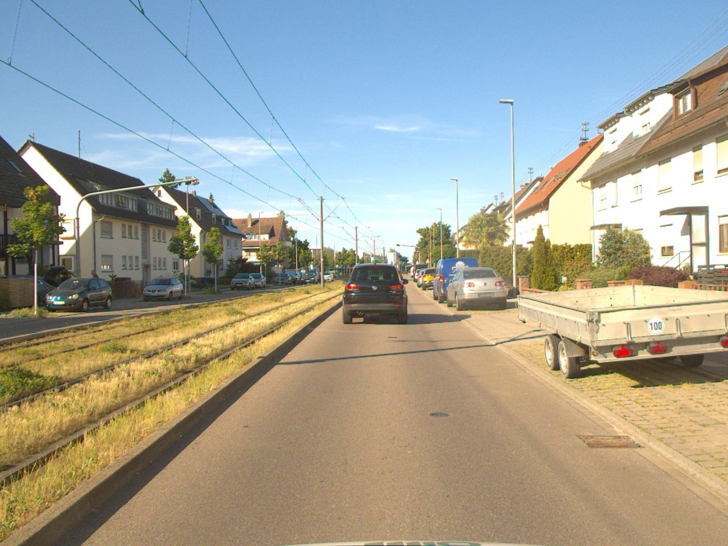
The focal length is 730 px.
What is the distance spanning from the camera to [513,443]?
6.54m

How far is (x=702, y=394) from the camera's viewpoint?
837cm

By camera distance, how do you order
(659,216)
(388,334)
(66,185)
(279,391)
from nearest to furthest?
(279,391), (388,334), (659,216), (66,185)

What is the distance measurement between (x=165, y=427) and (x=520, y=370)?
617 centimetres

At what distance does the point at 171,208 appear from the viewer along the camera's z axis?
3074 inches

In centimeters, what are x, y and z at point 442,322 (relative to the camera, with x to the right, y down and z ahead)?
(226, 135, 2096)

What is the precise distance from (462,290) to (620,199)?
1566 centimetres

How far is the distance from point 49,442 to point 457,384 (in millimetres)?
5220

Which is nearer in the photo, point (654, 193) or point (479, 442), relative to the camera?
point (479, 442)

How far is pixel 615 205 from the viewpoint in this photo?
3802 cm

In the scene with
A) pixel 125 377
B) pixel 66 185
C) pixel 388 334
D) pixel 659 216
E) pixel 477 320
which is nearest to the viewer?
pixel 125 377

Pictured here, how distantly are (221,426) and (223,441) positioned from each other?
0.65 m

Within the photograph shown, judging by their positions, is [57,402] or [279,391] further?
[279,391]

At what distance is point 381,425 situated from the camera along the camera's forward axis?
738 centimetres

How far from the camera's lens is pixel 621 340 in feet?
28.6

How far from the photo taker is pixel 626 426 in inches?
284

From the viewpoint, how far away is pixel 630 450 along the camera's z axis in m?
6.28

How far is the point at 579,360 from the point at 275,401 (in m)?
4.23

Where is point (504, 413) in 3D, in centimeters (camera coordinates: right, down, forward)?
(152, 145, 794)

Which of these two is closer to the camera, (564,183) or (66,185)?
(564,183)

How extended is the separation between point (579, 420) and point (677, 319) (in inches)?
83.3

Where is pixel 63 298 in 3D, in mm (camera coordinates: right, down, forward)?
(-12924, 1065, 32032)

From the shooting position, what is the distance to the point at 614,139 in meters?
40.4
